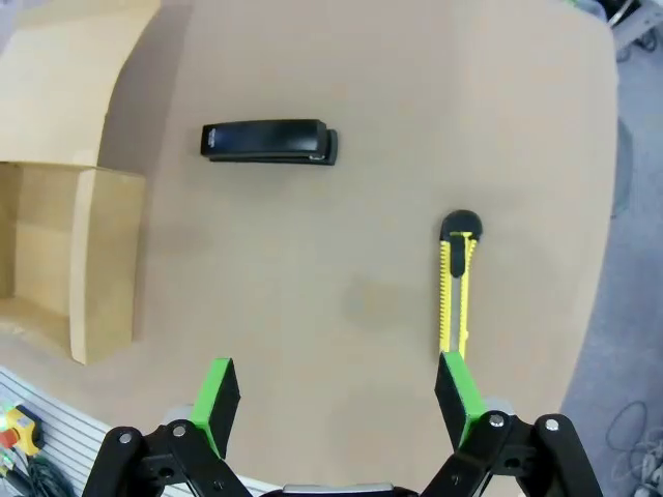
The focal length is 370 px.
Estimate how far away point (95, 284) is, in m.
0.29
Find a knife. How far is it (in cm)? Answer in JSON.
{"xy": [454, 291], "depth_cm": 32.4}
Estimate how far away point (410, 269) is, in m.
0.33
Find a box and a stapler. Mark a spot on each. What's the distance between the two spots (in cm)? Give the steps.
Box: at (104, 264), depth ≈ 30.1 cm
Stapler: at (268, 142), depth ≈ 28.7 cm
Offset in the image plane ≈ 18.8 cm
Depth offset = 30.1 - 28.7 = 1.4 cm
Total distance = √(offset in the image plane² + depth offset²) = √(18.8² + 1.4²) = 18.9 cm
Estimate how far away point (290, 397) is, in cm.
35.3
